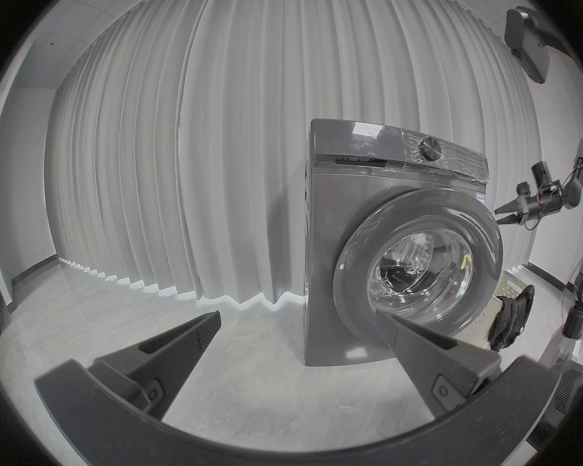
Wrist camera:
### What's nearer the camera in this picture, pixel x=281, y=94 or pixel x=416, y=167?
In this photo, of pixel x=281, y=94 and pixel x=416, y=167, the one closer to the camera is pixel x=416, y=167.

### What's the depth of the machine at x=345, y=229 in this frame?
The machine at x=345, y=229 appears at a camera distance of 382 mm.

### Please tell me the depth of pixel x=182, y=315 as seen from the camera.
From the viewpoint of this photo, pixel x=182, y=315 is 819 mm away.

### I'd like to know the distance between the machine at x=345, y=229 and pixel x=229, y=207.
From the machine at x=345, y=229 to pixel x=229, y=207 it is 587 mm.

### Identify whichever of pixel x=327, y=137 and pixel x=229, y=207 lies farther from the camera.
As for pixel x=327, y=137 and pixel x=229, y=207, the farther away is pixel x=229, y=207.

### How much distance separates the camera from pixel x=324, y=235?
The depth at pixel x=324, y=235 is 389 mm.

